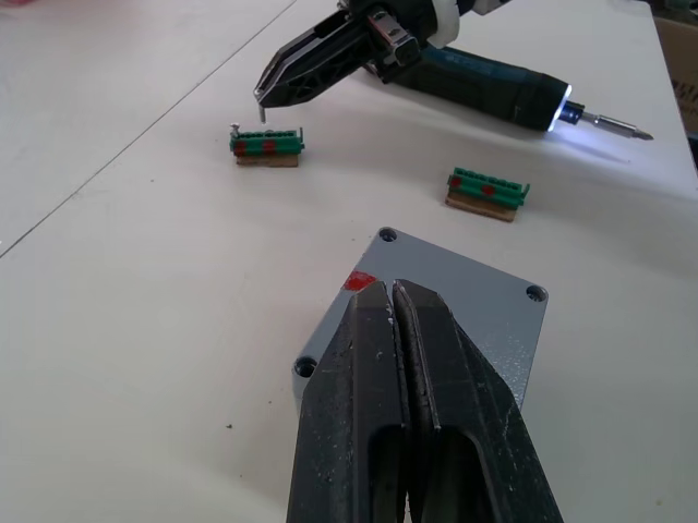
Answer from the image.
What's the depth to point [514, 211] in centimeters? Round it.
27 centimeters

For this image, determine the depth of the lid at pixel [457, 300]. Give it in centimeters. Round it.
16 centimeters

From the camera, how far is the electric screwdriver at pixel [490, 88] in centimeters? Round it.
32 centimeters

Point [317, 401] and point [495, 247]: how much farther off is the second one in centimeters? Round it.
19 centimeters

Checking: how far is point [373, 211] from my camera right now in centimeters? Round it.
27 centimeters

